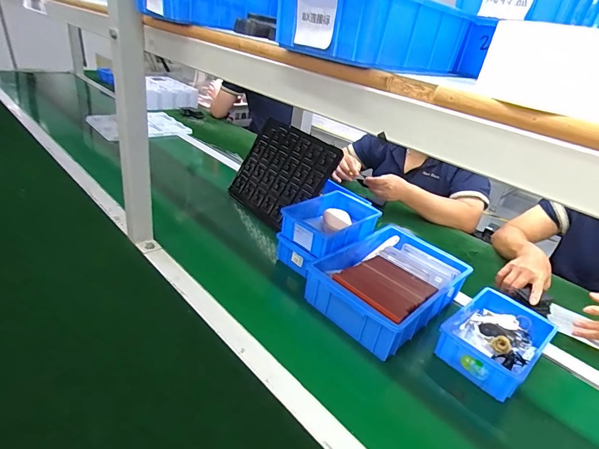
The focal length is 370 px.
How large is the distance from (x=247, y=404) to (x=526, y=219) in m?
0.916

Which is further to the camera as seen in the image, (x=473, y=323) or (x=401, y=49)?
(x=473, y=323)

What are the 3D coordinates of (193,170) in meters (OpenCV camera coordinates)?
(-0.790, -0.405, 2.733)

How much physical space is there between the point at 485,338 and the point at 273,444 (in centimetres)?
43.7

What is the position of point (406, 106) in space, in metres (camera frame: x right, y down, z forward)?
(0.094, -0.103, 0.321)

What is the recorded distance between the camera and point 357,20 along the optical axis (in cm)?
31.4

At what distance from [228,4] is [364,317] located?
0.526m

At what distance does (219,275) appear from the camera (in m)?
0.860

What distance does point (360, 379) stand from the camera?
2.620 feet

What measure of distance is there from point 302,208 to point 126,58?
1.450 ft

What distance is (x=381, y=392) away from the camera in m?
0.759

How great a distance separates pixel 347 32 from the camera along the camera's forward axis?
32.6 cm

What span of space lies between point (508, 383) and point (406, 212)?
0.686 meters

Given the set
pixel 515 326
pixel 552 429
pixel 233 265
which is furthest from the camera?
pixel 233 265

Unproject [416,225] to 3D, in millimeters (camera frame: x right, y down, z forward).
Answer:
(354, 4, 1108)

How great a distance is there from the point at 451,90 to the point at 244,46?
266mm

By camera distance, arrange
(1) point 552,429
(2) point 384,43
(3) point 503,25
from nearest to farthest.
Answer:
(3) point 503,25 → (2) point 384,43 → (1) point 552,429

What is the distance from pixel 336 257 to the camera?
0.746 metres

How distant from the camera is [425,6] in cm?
34.6

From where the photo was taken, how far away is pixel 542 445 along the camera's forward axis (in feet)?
1.950

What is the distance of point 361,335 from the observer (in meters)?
0.622

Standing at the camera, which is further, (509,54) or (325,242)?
(325,242)

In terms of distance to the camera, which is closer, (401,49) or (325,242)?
(401,49)
